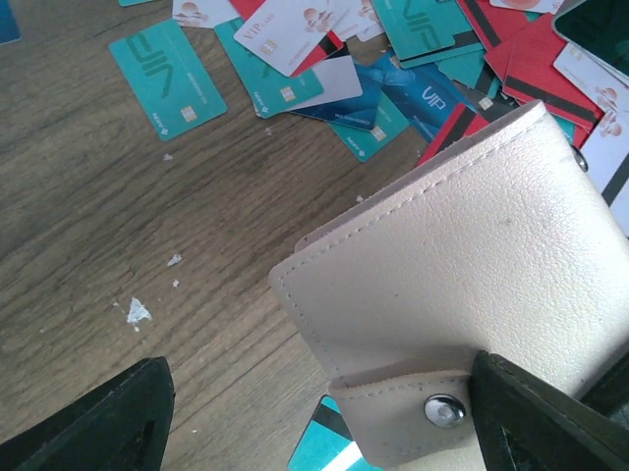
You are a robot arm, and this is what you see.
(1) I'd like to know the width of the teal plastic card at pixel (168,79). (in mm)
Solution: 54
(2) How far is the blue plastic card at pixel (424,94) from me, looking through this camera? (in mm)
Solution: 314
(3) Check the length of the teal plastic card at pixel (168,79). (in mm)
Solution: 85
